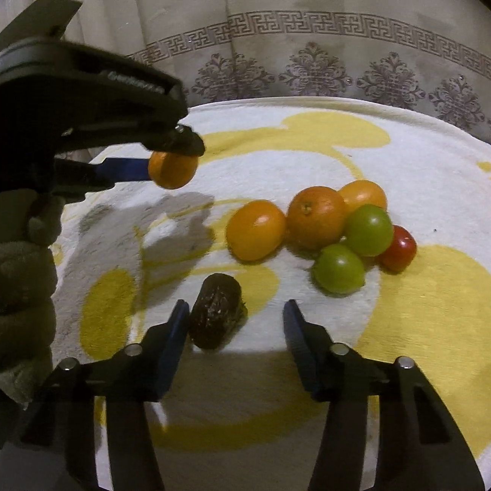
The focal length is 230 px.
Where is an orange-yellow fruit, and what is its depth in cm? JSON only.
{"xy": [256, 230], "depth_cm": 14.0}
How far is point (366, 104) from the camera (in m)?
0.272
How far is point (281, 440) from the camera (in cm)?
8.2
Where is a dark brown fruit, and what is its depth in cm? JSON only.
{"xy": [216, 314], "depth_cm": 10.7}
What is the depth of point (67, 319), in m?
0.146
